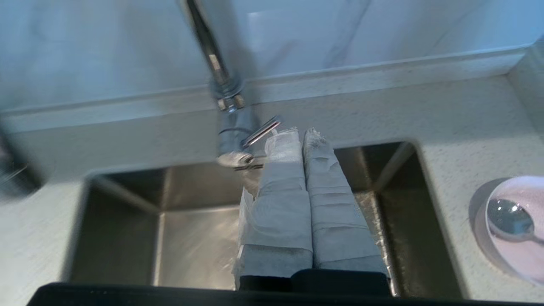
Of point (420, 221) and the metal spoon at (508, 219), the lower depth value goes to the metal spoon at (508, 219).
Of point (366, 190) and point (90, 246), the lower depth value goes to point (90, 246).
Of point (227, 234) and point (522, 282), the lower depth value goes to point (522, 282).
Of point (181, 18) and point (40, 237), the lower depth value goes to point (181, 18).
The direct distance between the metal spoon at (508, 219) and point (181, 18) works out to 46.0 cm.
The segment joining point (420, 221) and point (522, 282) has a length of 12.9 cm.
